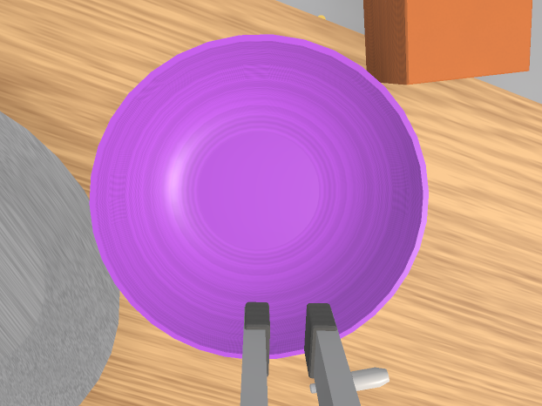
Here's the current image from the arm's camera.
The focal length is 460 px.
[request] Would the hand remain short of the box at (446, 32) following a 20 centimetres forward move along its axis? (Y/N)
[reply] N
[request] In gripper-forward terms, how far away is the plug from the tips?
[reply] 12.7 centimetres
[request] How far ahead of your fingertips is the bowl at (258, 192), counting only the way the gripper faces?
[reply] 13.5 centimetres
[request] The box: lateral and vertical shift needed to align the TCP?
[reply] Right 7.1 centimetres; up 9.8 centimetres
